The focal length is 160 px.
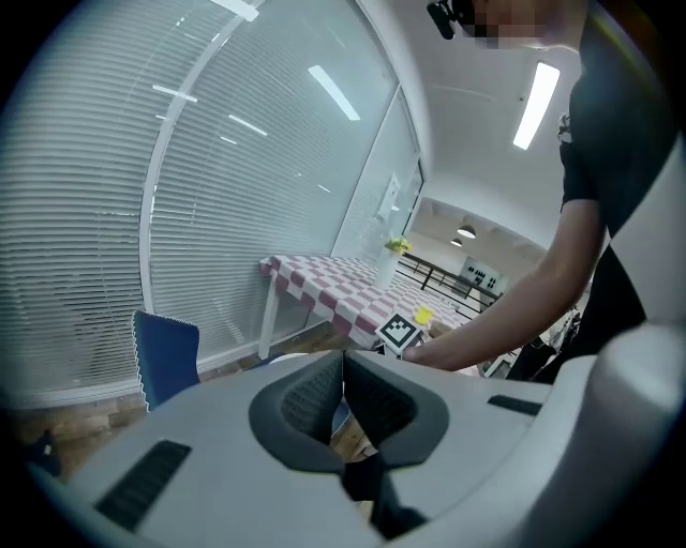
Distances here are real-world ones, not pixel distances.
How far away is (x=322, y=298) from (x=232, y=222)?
0.513 m

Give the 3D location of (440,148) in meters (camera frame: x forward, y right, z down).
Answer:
(2.578, 1.945, -2.543)

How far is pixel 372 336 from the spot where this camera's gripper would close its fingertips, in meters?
0.491

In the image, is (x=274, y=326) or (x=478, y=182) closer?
(x=274, y=326)

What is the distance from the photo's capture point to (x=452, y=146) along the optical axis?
2474mm

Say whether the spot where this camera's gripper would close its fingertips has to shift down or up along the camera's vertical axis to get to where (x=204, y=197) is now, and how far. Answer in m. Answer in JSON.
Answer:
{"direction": "up", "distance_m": 0.332}

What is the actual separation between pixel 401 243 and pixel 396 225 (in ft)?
5.543

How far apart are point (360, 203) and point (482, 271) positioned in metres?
5.183

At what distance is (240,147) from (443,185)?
3.438 meters

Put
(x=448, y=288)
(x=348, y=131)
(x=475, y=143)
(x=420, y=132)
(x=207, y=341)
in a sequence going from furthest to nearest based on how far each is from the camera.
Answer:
1. (x=448, y=288)
2. (x=475, y=143)
3. (x=420, y=132)
4. (x=348, y=131)
5. (x=207, y=341)

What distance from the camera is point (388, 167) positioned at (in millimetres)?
1442

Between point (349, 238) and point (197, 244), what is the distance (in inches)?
45.06

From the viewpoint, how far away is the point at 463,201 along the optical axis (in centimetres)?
253.3

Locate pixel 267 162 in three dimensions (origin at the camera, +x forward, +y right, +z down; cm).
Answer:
(59.9, -34.7, -48.6)

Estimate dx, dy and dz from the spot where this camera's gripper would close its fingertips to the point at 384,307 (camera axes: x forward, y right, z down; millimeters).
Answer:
(634, 175, 120)

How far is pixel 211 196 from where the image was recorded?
485 mm

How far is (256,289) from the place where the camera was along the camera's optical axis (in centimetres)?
85.9

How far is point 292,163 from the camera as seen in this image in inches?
27.41

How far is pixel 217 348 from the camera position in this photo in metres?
0.757

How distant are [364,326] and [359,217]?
110.4 centimetres

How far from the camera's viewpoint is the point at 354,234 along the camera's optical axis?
1.480 metres

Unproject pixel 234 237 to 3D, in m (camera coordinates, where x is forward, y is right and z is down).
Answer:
(0.636, -0.500, -0.154)

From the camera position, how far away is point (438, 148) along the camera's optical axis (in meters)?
2.503

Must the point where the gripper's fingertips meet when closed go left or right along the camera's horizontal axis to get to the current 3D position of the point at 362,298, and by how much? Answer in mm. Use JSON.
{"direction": "right", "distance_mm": 74}

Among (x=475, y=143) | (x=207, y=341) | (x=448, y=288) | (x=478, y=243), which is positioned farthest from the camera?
(x=478, y=243)

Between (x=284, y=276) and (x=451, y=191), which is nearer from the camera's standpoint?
(x=284, y=276)
